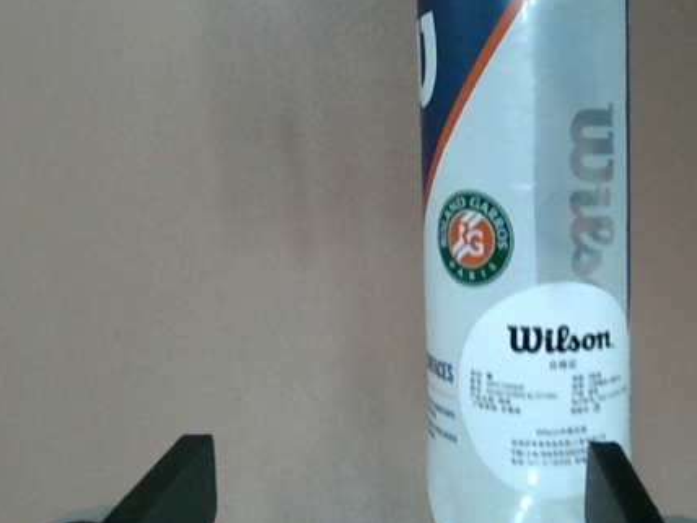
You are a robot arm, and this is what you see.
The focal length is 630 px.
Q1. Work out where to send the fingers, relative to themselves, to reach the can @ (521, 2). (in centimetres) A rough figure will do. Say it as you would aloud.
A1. Right by three centimetres, then up by thirteen centimetres, then forward by four centimetres.

